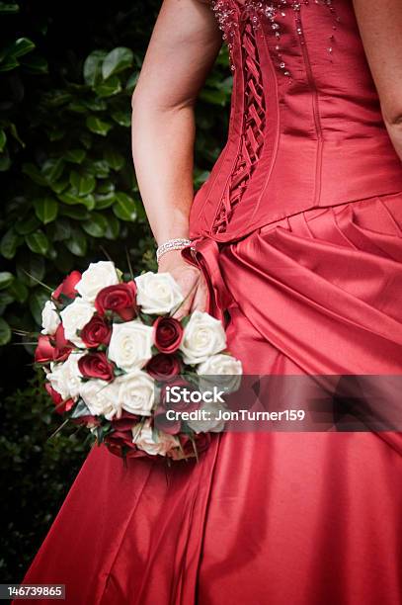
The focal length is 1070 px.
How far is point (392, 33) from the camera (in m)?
1.44
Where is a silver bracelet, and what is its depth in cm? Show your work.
Location: (172, 246)
Opposite edges: (156, 252), (190, 239)
Span in pixels = √((190 − 156)² + (252 − 239)²) = 36 px
Actual span ≈ 5.9 cm
Distance = focal length × actual span / span in pixels = 1070 × 5.9 / 36 = 175.4 cm
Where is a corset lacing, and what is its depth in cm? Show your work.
Location: (248, 131)
Opposite edges: (224, 230), (252, 25)
Span in pixels = √((252 − 224)² + (230 − 25)²) = 207 px
Actual span ≈ 32.9 cm
Distance = focal length × actual span / span in pixels = 1070 × 32.9 / 207 = 170.1 cm
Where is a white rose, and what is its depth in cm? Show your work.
Location: (130, 344)
Opposite edges: (123, 369), (137, 320)
Span in pixels = √((137 − 123)² + (369 − 320)²) = 51 px
Actual span ≈ 6.9 cm
Distance = focal length × actual span / span in pixels = 1070 × 6.9 / 51 = 144.8 cm
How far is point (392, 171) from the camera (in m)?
1.57
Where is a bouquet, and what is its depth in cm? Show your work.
Location: (133, 362)
Opposite edges: (56, 289), (210, 437)
Span in pixels = √((210 − 56)² + (437 − 289)²) = 214 px
Actual span ≈ 29.8 cm
Distance = focal length × actual span / span in pixels = 1070 × 29.8 / 214 = 149.0 cm
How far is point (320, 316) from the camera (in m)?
1.51
